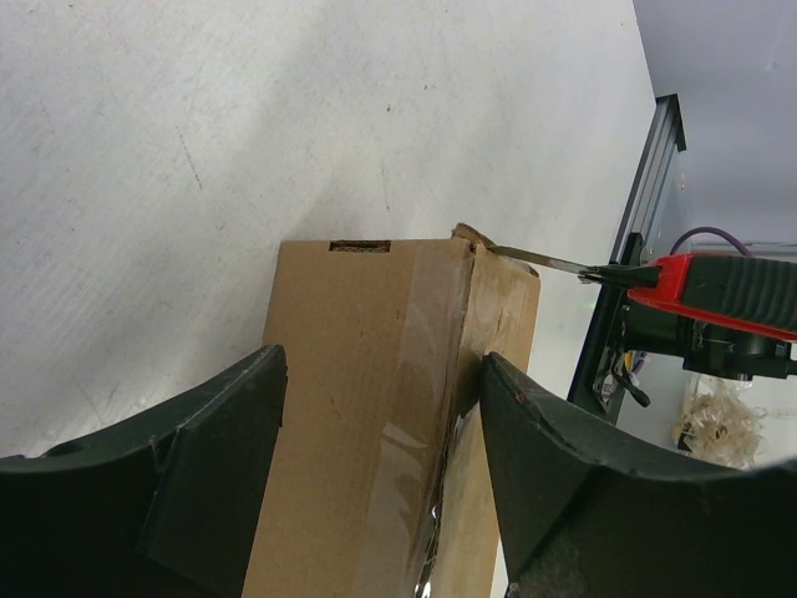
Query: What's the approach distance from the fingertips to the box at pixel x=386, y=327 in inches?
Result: 0.3 inches
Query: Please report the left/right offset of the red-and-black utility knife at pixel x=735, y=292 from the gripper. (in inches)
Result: 3.6 inches right
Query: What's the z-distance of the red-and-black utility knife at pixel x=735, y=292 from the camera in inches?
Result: 4.8 inches
